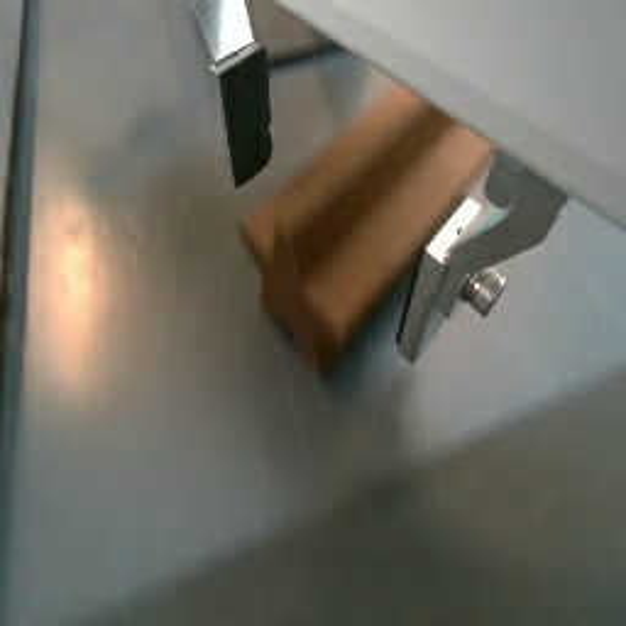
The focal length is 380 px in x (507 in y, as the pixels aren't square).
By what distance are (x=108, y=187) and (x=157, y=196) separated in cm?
2.8

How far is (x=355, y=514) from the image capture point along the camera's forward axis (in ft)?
0.380

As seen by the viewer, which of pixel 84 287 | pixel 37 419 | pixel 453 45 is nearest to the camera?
pixel 453 45

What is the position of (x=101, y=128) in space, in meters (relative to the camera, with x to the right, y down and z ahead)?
(-0.120, -0.081, 0.221)

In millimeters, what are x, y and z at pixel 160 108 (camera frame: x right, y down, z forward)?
(-88, -93, 229)

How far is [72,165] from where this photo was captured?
0.682ft

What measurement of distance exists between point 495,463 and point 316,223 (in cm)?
8.4

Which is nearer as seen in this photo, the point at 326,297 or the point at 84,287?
the point at 326,297

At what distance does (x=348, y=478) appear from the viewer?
13.5cm

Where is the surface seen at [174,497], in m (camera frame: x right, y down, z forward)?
(-0.046, 0.048, 0.132)

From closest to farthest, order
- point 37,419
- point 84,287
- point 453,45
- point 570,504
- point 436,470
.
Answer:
point 453,45, point 570,504, point 436,470, point 37,419, point 84,287

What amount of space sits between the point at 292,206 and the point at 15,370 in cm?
12.3

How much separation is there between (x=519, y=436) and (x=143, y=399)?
0.137m

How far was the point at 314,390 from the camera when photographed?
15.0cm

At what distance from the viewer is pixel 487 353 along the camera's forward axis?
0.514 ft

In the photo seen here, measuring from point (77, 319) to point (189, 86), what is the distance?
13.4 centimetres

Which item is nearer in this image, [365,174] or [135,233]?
[365,174]

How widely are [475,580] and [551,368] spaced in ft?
0.318

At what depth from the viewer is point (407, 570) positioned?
0.092m

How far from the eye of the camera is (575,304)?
0.167 meters

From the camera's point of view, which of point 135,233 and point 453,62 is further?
point 135,233

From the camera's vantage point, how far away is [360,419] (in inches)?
5.68

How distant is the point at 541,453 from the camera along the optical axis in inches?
4.55
